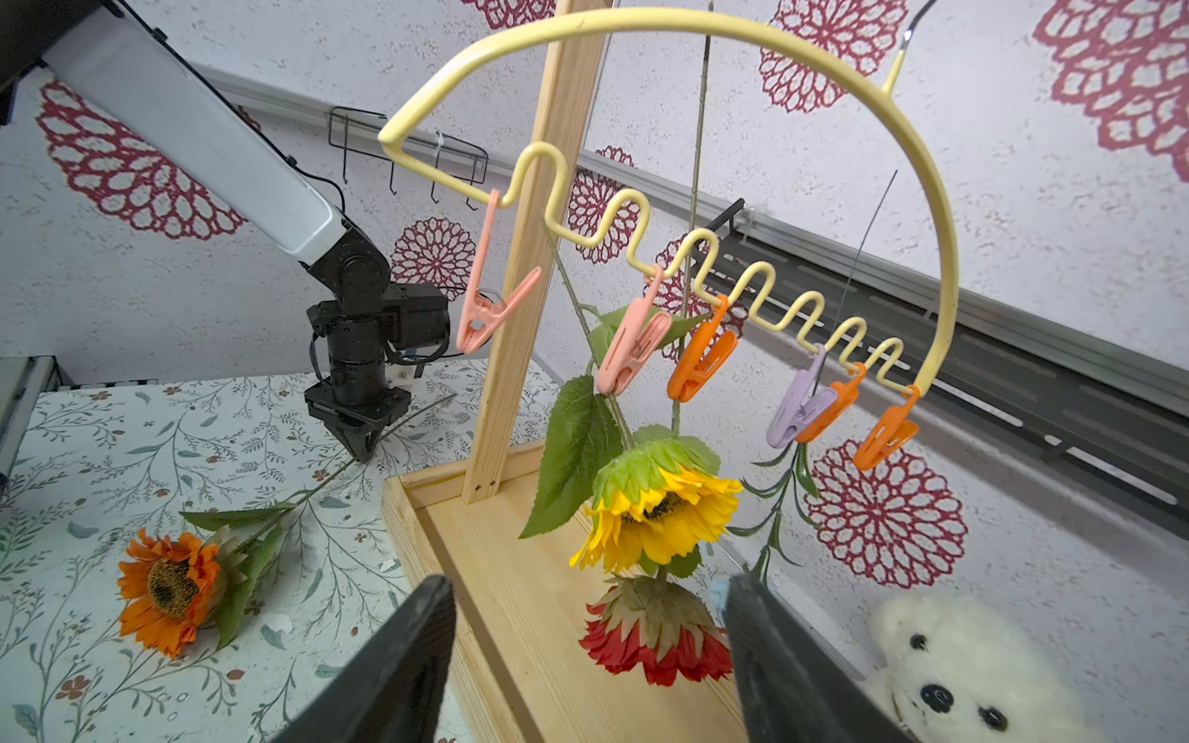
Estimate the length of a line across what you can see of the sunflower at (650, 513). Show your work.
Actual size ≈ 5.4 cm
Endpoints: (622, 454), (672, 558)
Apparent size = √((672 - 622)² + (558 - 454)²) = 115 px
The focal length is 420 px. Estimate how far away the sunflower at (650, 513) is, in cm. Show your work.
Depth = focal length · actual size / apparent size = 420 · 5.4 / 115 = 19.7 cm
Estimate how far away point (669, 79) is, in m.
0.695
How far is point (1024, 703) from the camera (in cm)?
29.6
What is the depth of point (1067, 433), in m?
0.318
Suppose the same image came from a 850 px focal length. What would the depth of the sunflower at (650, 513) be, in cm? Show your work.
Depth = focal length · actual size / apparent size = 850 · 5.4 / 115 = 39.9 cm
